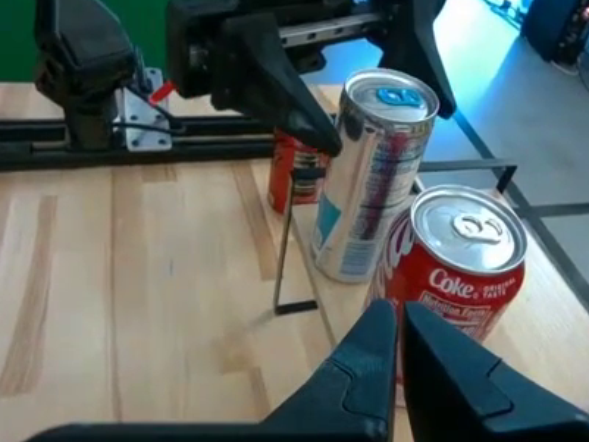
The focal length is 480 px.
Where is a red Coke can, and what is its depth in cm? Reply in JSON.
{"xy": [466, 263], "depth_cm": 19.8}
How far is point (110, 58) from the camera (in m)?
0.487
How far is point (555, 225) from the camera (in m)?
2.051
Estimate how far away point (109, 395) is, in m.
0.394
